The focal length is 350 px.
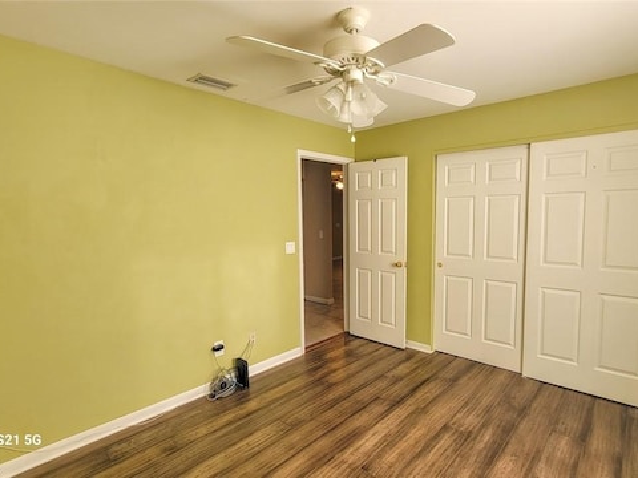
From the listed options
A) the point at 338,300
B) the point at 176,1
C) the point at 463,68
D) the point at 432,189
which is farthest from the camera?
the point at 338,300

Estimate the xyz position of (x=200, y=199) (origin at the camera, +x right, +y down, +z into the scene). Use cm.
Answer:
(-92, -31, 287)

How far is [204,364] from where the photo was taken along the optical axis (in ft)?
9.64

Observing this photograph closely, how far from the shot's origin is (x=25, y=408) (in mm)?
2169

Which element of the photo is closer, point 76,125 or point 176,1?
point 176,1

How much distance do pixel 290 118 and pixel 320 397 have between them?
8.32ft

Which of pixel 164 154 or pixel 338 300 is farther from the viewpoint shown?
pixel 338 300

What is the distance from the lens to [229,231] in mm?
3069

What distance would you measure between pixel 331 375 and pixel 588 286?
7.34 feet

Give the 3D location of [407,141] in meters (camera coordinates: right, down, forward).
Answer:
(0.94, -1.03, 3.64)

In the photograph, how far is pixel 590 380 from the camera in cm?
262

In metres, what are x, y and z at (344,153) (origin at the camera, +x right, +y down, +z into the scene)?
(0.32, -0.99, 4.06)

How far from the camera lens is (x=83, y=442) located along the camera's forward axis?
236cm

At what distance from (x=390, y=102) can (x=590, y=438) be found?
9.40 ft

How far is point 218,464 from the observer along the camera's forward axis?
212cm

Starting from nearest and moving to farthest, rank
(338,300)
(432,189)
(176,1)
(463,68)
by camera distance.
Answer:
(176,1), (463,68), (432,189), (338,300)

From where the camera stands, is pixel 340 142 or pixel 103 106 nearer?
pixel 103 106

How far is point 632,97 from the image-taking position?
7.67 ft

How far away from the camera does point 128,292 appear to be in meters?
2.53

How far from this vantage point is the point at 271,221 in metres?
3.39

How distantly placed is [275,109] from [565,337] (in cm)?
319

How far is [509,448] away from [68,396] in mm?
2745

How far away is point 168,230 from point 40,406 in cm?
127
